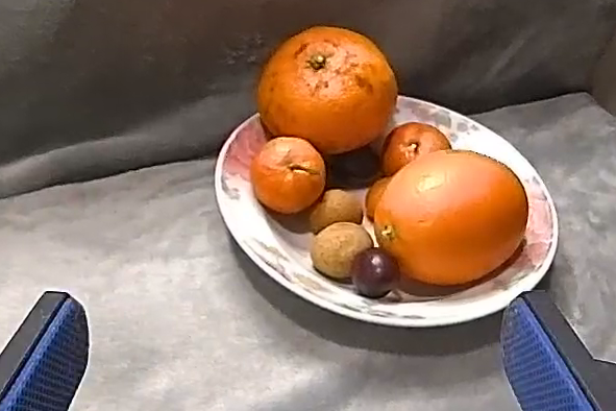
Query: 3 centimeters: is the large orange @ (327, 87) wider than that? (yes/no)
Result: yes
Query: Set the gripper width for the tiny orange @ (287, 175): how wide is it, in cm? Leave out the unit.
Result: 3.7
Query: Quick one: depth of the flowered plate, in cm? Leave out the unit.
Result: 30.1
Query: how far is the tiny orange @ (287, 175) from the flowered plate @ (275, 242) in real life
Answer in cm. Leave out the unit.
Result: 3.2
